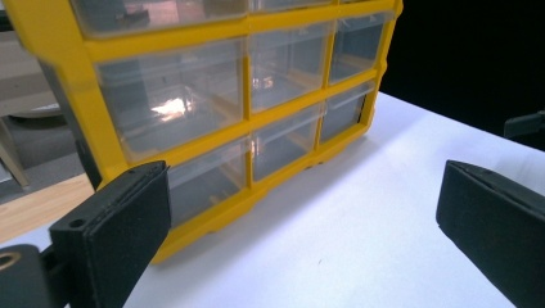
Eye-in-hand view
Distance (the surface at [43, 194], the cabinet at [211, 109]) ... 12.0 inches.
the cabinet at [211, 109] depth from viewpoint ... 9.6 inches.
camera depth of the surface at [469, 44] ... 31.4 inches.
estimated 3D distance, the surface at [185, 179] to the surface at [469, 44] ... 36.0 inches.
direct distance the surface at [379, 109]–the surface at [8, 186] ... 56.5 inches.
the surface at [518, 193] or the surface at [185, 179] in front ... The surface at [518, 193].
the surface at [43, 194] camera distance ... 14.8 inches.
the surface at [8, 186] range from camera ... 44.6 inches.
